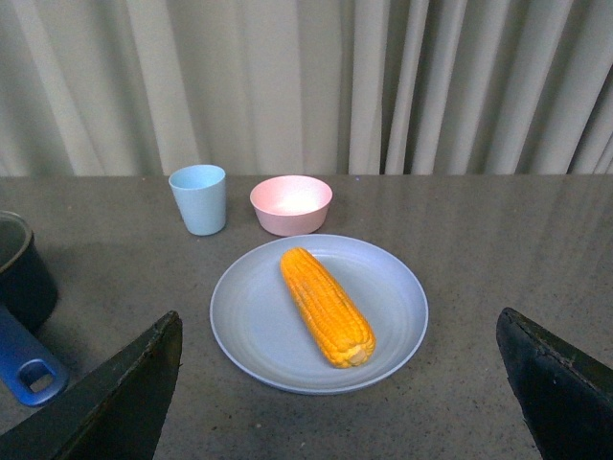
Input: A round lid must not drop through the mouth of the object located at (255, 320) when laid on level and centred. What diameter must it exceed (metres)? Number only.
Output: 0.212
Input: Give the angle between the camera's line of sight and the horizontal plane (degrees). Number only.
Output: 33
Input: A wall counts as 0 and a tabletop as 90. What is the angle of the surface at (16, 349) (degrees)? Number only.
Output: 82
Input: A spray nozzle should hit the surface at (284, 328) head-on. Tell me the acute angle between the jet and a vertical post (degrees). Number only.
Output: 1
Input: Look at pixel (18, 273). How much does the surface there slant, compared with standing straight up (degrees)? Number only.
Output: 7
